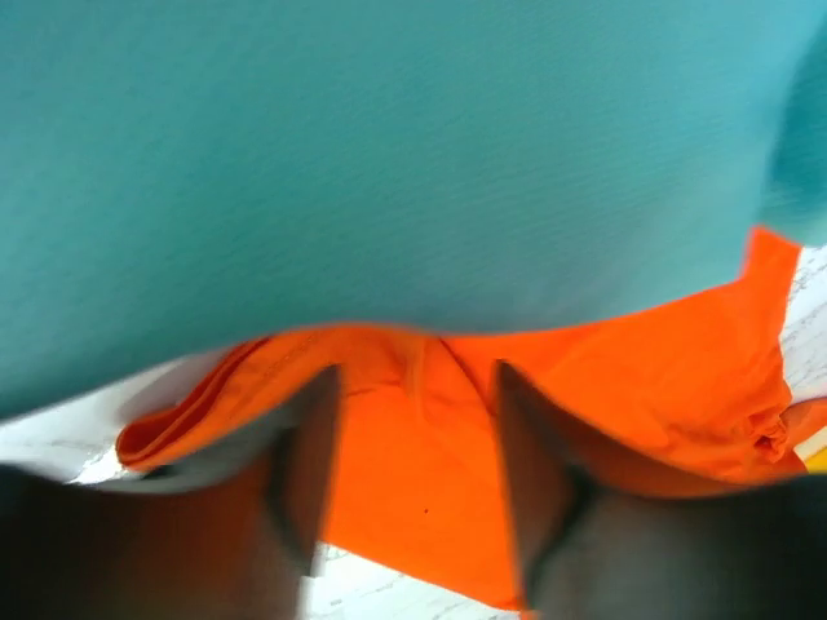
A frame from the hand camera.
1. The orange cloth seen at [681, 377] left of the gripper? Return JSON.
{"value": false}
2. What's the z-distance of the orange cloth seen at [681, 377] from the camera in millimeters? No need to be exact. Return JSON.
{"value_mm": 319}
